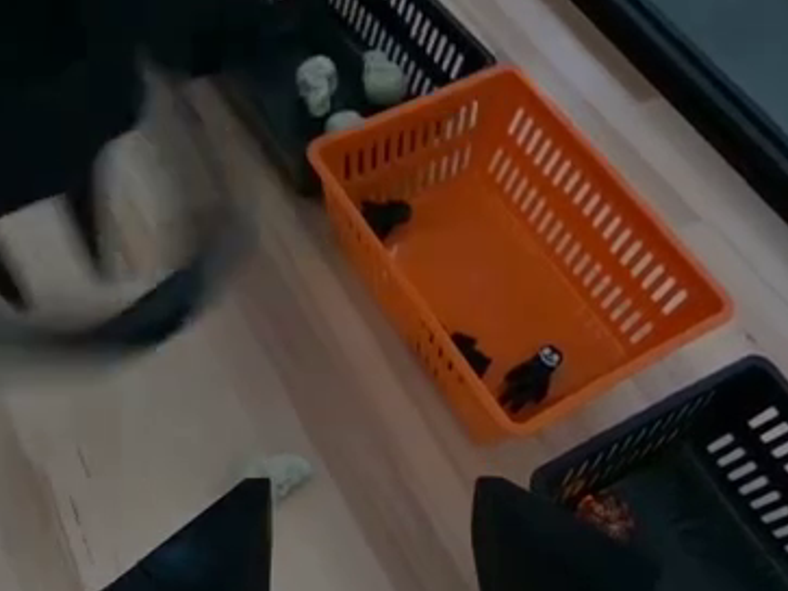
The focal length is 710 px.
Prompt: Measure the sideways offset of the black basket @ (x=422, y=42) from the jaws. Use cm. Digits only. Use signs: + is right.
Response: 5.2

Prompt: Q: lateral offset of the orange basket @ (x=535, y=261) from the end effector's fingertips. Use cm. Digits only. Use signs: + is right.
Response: 10.5

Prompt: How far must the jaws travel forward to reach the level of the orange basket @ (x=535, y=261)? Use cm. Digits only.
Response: 25.3

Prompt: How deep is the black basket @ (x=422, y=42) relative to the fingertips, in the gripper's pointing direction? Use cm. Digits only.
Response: 30.7

